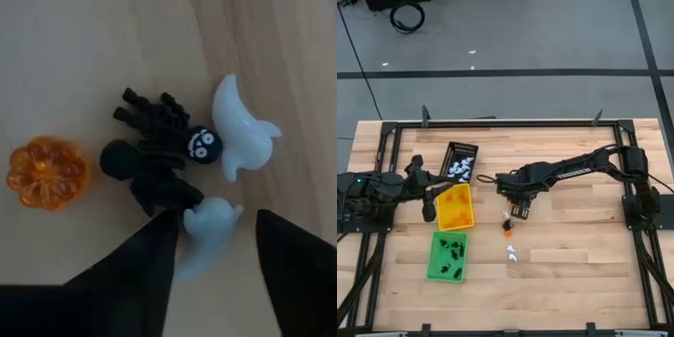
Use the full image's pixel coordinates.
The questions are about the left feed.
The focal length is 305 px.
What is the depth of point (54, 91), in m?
0.093
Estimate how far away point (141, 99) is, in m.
0.093
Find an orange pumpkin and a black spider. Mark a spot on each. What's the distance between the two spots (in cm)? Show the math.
Orange pumpkin: pixel (48, 172), depth ≈ 8.9 cm
Black spider: pixel (159, 159), depth ≈ 9.6 cm
Offset across the image ≈ 3.3 cm
Depth offset = 9.6 − 8.9 = 0.7 cm
Straight-line distance = √(offset across the image² + depth offset²) = √(3.3² + 0.7²) = 3.4 cm
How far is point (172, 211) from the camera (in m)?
0.101
